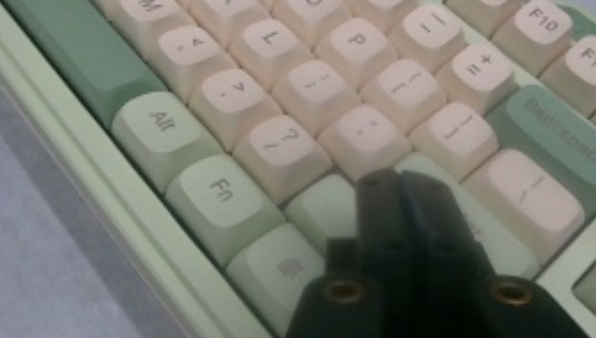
Tell me how far into the scene point (592, 191) sits, measured from the camera. (Unit: cm)
About 11.4 cm from the camera.
ok so point (21, 233) and point (456, 295), which one is further away from the camera in this shot
Point (21, 233), it's more distant.
Check which of point (268, 267) and point (438, 106) is farther from the camera.
Point (438, 106), it's more distant.
how far away is point (424, 95) from point (268, 267)
(Unit: cm)
About 6.1 cm apart.
